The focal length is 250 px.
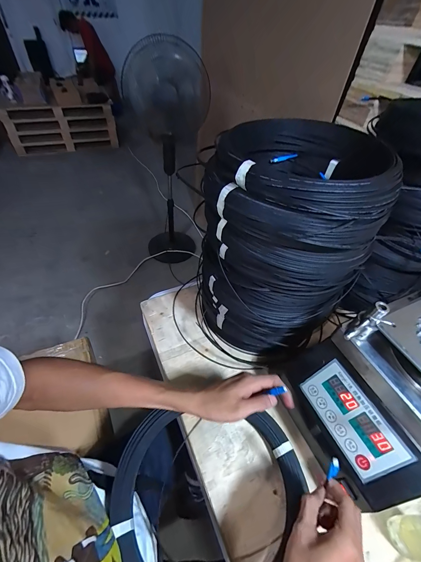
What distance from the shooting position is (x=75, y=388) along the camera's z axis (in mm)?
372

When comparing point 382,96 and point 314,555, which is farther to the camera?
point 382,96

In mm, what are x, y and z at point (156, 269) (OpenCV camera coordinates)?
(-412, -90, 1935)

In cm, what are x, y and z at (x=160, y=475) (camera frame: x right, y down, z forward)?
(-10.4, 40.7, 52.9)

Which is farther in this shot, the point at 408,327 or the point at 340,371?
the point at 340,371

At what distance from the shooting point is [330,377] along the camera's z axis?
0.422 meters

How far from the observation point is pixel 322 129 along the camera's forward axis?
0.486m

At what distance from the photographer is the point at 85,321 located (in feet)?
5.099

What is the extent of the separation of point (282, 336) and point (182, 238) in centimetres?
171.0

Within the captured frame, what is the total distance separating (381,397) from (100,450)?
543mm

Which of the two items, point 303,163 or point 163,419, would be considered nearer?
point 163,419

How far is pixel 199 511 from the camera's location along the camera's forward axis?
2.969 ft

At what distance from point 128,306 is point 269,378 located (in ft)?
4.697

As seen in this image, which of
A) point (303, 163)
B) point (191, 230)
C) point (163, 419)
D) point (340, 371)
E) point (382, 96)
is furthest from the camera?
point (191, 230)

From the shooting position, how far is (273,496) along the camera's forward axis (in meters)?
0.437

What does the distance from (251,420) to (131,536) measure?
0.252 meters

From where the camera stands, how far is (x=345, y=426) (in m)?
0.395

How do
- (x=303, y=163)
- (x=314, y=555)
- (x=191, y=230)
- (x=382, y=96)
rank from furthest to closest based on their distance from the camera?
(x=191, y=230) > (x=382, y=96) > (x=303, y=163) > (x=314, y=555)

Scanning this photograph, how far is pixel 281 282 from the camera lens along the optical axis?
1.374ft

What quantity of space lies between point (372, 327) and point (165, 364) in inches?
16.49

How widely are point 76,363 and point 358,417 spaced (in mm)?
440

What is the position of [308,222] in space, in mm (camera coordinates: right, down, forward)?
(128, -76, 330)

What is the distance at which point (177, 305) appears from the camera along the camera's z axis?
69.1 cm
